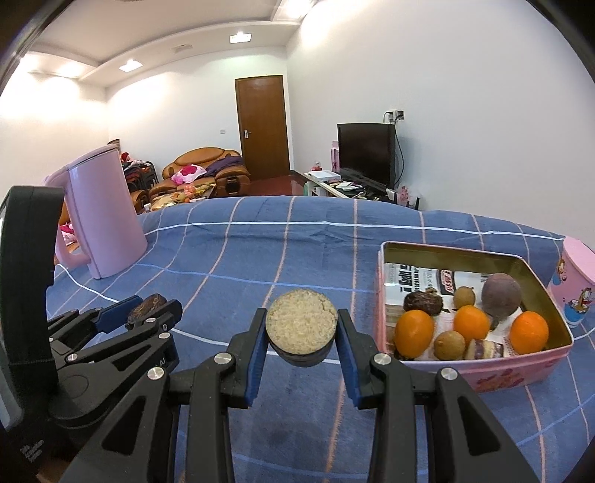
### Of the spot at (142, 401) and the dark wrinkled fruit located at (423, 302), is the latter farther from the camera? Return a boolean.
True

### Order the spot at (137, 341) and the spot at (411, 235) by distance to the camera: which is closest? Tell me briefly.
That would be the spot at (137, 341).

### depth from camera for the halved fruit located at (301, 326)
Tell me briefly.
That's 9.6 centimetres.

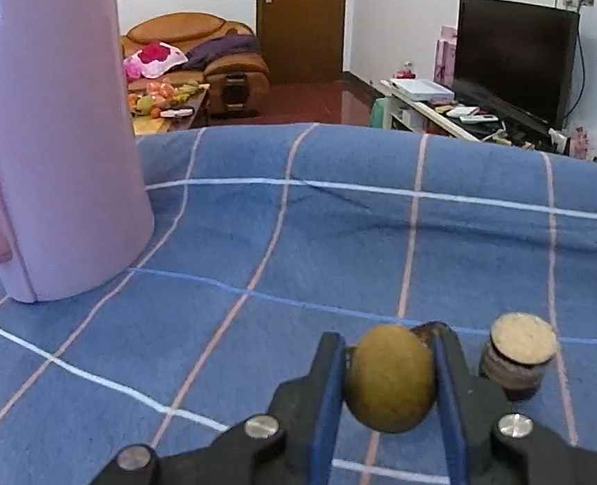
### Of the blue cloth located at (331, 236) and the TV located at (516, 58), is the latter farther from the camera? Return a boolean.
True

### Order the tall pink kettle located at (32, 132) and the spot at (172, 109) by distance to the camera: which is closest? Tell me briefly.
That would be the tall pink kettle located at (32, 132).

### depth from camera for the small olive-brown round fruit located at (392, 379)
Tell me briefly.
That's 10.2 centimetres.

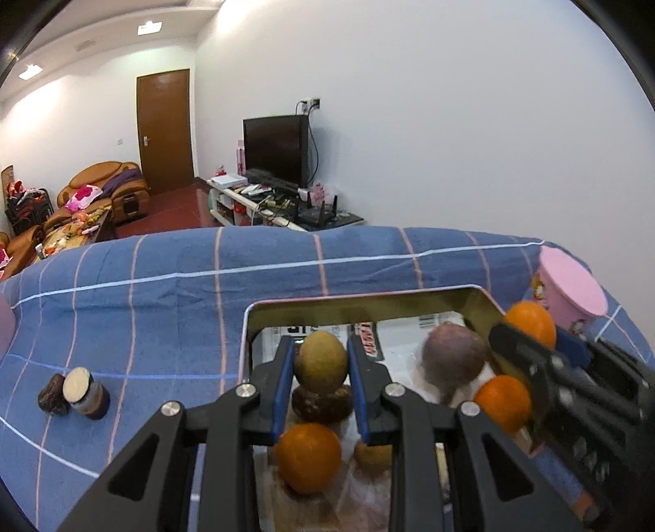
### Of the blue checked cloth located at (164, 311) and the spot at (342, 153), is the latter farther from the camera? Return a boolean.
True

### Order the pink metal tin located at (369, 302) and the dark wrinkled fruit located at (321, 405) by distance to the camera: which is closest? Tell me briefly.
That would be the dark wrinkled fruit.

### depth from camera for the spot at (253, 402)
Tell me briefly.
That's 7.4 centimetres.

